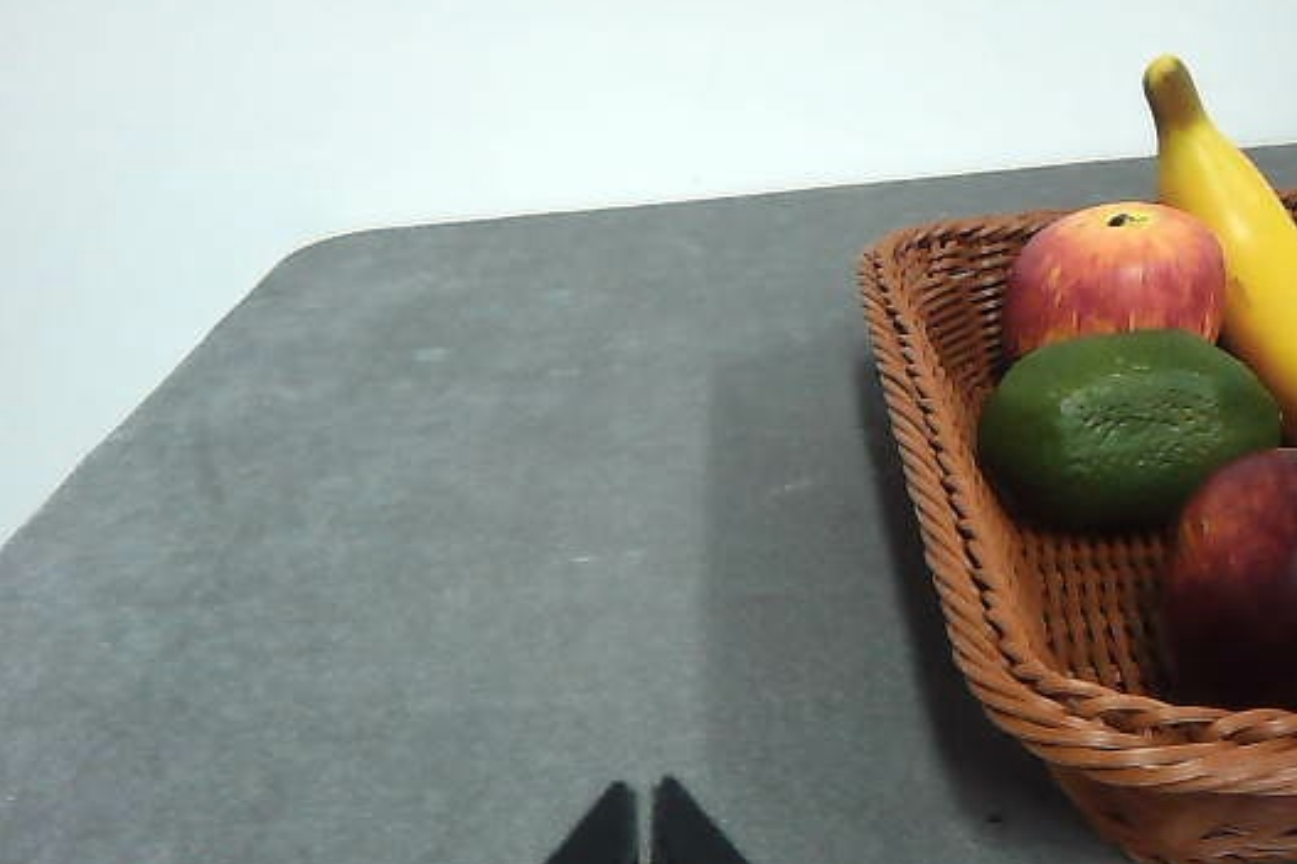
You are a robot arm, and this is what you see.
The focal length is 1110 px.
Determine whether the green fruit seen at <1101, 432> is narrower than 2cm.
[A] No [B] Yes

[A] No

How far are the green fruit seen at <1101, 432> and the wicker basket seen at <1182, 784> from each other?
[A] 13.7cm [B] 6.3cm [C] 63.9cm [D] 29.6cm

[A] 13.7cm

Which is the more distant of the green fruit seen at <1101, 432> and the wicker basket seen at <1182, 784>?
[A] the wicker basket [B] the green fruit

[B] the green fruit

